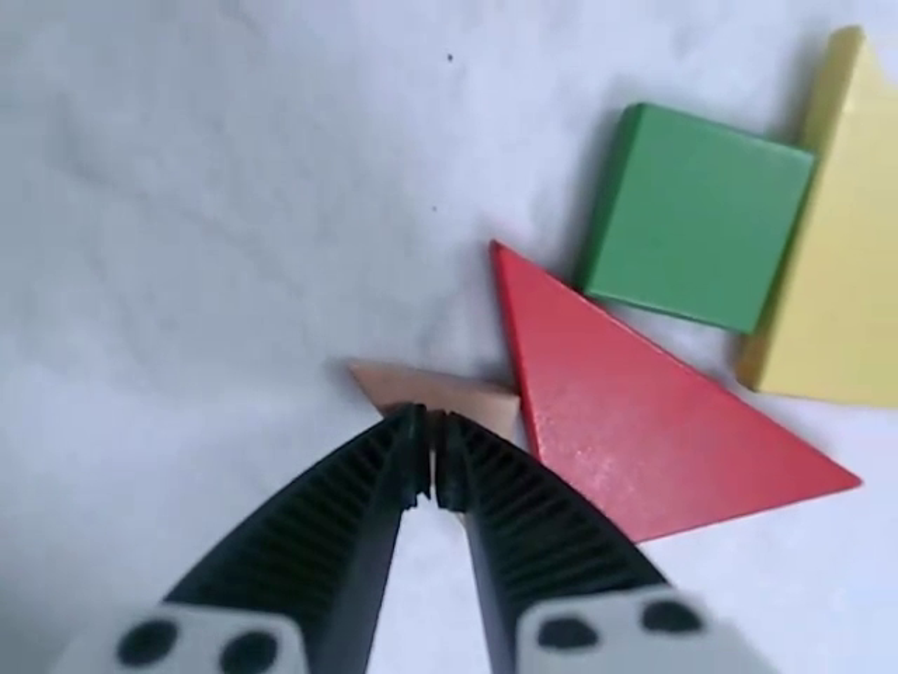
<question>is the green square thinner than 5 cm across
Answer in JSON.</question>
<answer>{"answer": true}</answer>
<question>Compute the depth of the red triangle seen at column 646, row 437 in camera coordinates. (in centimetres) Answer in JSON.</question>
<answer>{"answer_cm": 12.7}</answer>
